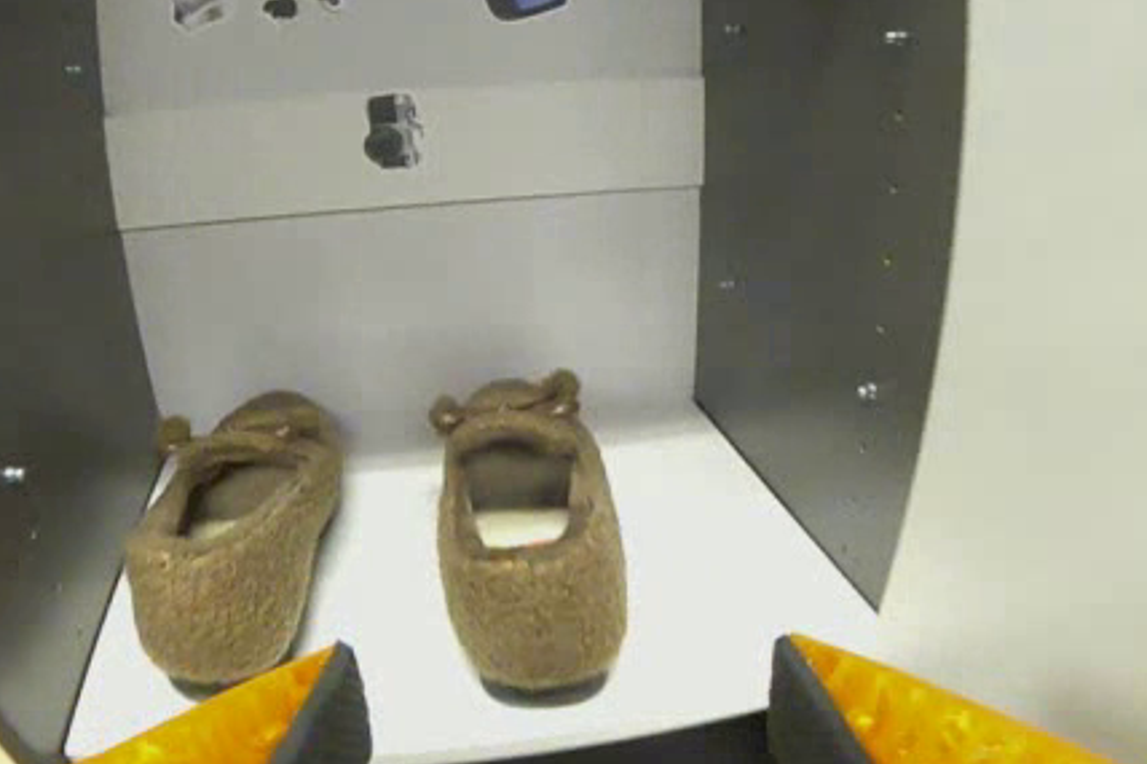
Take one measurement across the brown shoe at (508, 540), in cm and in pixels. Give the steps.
Real size ≈ 6.6 cm
Endpoints: (440, 552), (617, 523)
Size in pixels = √((617 − 440)² + (552 − 523)²) = 179 px
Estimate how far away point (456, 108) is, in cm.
47.7
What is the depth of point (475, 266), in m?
0.507
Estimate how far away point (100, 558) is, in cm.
35.2
